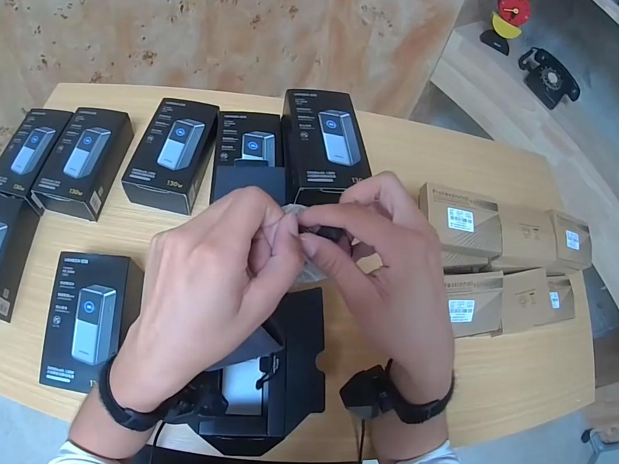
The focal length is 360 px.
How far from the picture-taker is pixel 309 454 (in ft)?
1.179

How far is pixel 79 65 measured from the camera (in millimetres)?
773

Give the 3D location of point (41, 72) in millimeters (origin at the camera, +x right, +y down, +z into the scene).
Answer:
(-716, -434, 687)

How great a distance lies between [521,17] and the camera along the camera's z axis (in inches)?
34.97

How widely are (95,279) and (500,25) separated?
1330mm

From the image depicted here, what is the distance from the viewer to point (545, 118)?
0.971 meters

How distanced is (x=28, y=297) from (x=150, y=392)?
349mm

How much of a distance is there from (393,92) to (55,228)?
1.320 meters

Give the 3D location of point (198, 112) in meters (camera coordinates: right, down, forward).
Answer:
(-0.176, -0.194, 0.529)

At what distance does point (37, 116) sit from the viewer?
45.5 centimetres

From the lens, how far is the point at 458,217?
0.478m

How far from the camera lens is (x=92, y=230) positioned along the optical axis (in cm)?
45.4

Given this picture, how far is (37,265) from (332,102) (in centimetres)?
50.8

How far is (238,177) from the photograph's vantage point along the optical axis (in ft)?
1.590

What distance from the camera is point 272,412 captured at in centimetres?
36.5

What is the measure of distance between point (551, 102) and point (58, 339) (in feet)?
4.495

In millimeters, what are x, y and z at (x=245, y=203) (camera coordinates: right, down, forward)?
(-35, -16, 192)

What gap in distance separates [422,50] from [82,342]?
134.8 centimetres
